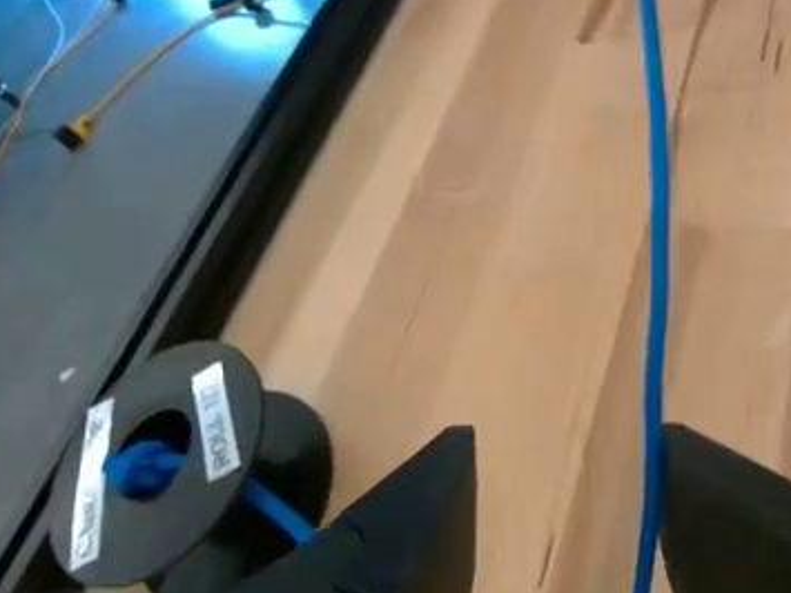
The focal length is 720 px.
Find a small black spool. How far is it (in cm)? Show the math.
Pixel: (188, 542)
Edges: (92, 585), (272, 392)
Size in pixels = √((272 - 92)² + (585 - 392)²) = 264 px
True size ≈ 6.1 cm
Distance = focal length × true size / size in pixels = 720 × 6.1 / 264 = 16.6 cm
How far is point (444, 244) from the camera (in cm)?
23.6
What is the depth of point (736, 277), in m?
0.189
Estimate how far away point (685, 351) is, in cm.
18.3
